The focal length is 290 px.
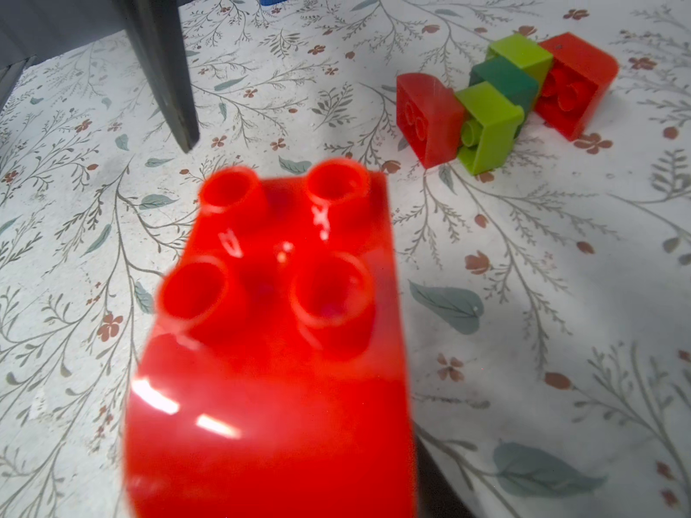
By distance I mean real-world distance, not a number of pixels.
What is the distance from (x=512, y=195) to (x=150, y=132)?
0.293 m

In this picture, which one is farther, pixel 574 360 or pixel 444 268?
pixel 444 268

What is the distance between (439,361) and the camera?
4.91 inches

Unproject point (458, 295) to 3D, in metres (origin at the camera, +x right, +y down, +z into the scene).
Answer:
(0.051, 0.016, 0.138)

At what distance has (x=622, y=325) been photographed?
0.401ft

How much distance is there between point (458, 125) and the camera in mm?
161

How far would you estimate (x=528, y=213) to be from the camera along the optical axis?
155mm

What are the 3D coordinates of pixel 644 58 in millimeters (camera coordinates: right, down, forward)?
(195, -122, 200)

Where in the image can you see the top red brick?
(277,336)

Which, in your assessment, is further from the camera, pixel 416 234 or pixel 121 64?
pixel 121 64

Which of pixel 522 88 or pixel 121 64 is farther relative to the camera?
pixel 121 64

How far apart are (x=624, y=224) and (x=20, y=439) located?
302 millimetres

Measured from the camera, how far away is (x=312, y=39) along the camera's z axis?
0.970 feet

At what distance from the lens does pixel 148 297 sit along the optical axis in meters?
0.162

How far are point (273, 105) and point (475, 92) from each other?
162mm

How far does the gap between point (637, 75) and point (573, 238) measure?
13.4 centimetres

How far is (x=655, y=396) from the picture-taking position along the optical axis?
11.0 cm

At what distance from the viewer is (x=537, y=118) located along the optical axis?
18.8cm
